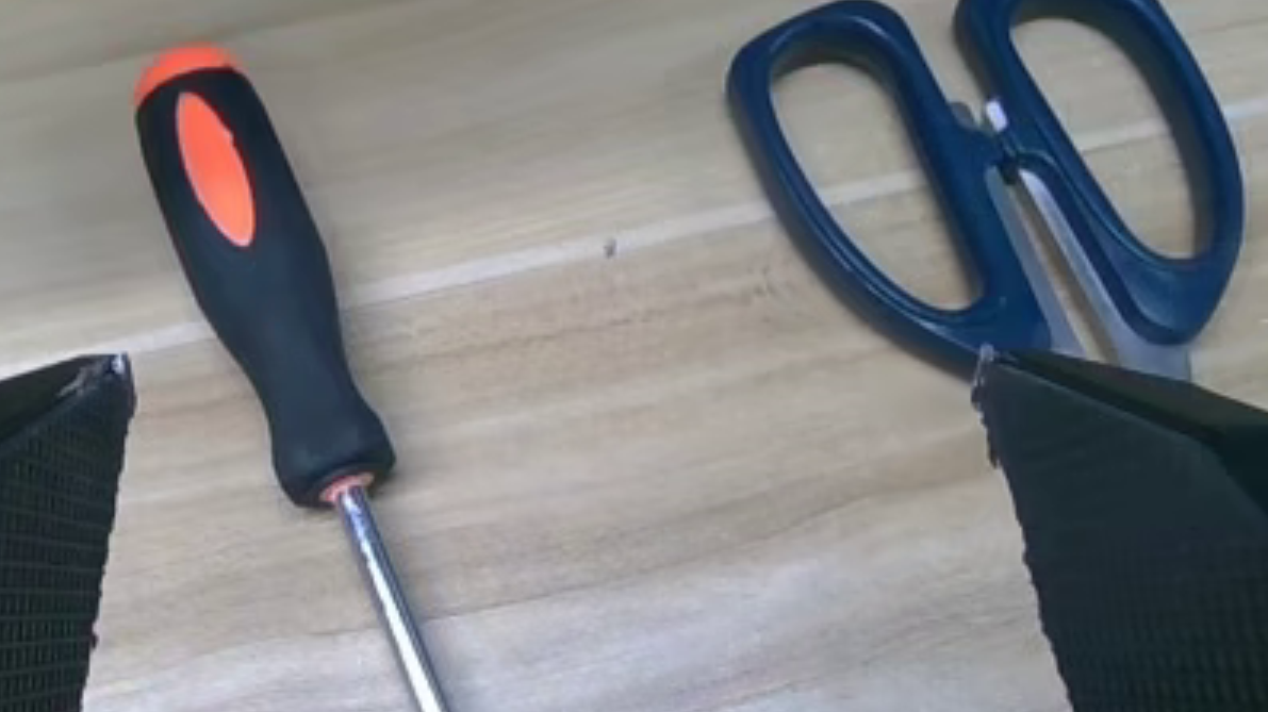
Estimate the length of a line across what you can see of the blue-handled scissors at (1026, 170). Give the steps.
Real span ~ 9.0 cm
Endpoints: (758, 170), (1240, 170)
Span in pixels = 1240 - 758 = 482 px
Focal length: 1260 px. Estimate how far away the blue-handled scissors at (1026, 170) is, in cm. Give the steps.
Distance = focal length * real span / span in pixels = 1260 * 9.0 / 482 = 23.5 cm
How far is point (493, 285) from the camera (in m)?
0.233
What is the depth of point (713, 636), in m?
0.200
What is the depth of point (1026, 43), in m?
0.254
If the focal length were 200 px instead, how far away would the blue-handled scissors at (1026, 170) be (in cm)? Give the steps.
Distance = focal length * real span / span in pixels = 200 * 9.0 / 482 = 3.7 cm
